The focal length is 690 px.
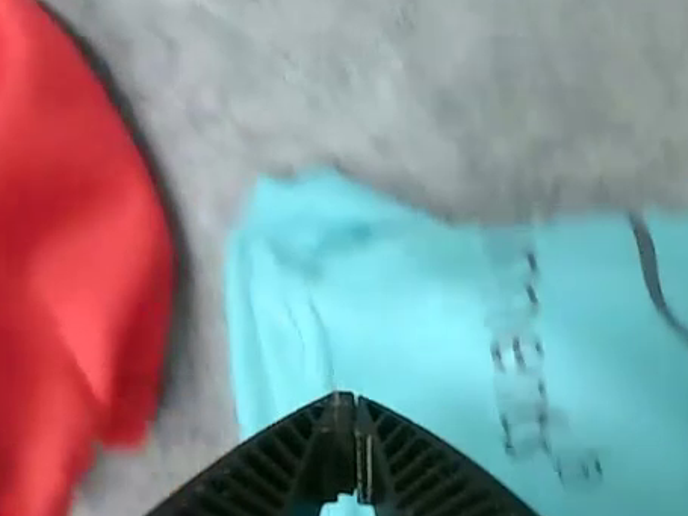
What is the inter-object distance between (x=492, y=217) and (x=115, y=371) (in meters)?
0.094

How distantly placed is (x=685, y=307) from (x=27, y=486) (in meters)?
0.143

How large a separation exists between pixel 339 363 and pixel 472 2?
8.8 centimetres

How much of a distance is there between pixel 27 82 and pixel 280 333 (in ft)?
0.253

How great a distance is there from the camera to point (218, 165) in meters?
0.164

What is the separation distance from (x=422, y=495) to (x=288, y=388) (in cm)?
7.8

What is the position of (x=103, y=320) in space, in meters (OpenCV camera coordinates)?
(-0.051, 0.013, 0.150)

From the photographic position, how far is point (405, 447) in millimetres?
109

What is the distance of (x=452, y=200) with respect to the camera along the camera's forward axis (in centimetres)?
16.4

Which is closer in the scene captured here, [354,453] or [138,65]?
[354,453]

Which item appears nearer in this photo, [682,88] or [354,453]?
[354,453]

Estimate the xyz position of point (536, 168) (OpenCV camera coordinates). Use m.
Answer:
(0.045, -0.021, 0.161)

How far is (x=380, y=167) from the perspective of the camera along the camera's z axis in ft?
0.532

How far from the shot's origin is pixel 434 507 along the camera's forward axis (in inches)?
3.74

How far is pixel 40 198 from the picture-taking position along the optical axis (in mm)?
148

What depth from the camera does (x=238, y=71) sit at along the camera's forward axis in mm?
156

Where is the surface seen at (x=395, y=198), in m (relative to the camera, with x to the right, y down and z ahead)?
(0.012, -0.014, 0.164)

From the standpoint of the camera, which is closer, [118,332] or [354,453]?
[354,453]

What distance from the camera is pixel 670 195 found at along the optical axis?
0.161m

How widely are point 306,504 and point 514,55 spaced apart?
10.4 cm

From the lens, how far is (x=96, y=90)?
0.156m
